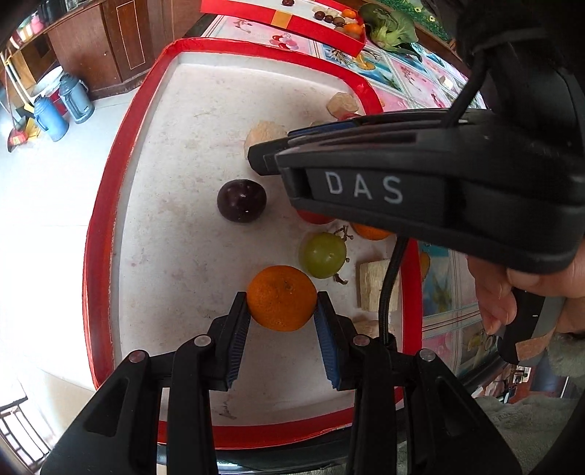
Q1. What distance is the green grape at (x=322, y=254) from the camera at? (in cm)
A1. Approximately 12.7cm.

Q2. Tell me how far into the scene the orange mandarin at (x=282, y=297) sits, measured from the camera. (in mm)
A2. 101mm or so.

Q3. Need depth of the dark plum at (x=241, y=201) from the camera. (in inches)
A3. The depth is 4.7in.

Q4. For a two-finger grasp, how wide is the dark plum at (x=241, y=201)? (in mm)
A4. I'd estimate 28mm.

